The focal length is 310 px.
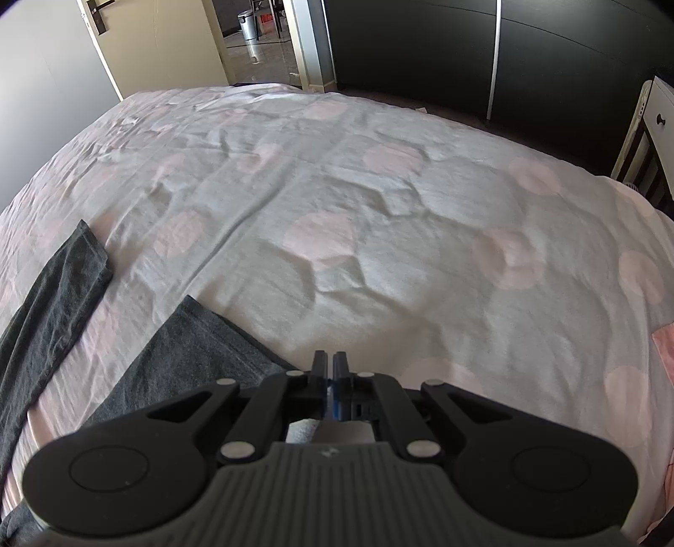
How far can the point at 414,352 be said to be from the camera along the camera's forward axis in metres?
0.228

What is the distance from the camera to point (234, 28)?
10.262ft

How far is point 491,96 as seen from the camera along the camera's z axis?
1.075 metres

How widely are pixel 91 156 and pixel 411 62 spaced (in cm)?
131.4

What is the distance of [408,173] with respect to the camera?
348 mm

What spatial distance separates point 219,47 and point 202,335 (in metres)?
2.263

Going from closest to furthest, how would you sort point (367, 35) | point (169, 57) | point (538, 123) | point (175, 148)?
1. point (175, 148)
2. point (538, 123)
3. point (367, 35)
4. point (169, 57)

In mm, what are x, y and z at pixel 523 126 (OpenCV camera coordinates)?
(802, -635, 1079)

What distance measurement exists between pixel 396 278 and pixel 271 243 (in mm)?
127

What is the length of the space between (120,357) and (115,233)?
201 mm

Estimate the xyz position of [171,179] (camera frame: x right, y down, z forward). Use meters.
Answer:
(-0.246, -0.142, 0.412)

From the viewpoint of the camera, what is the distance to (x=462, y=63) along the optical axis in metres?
1.042

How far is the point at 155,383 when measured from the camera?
22.9 cm

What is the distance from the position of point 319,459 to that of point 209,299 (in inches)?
10.01

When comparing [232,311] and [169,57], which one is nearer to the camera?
[232,311]

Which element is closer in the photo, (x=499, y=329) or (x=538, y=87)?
(x=499, y=329)

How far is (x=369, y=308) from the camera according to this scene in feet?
0.835

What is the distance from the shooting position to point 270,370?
229mm

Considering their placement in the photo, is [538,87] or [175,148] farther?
[538,87]

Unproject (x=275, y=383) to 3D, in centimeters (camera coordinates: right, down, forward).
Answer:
(-1.8, 3.3, 8.9)

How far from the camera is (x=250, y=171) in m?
0.387

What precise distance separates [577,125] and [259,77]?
221.2 centimetres

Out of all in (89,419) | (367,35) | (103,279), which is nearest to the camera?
(89,419)
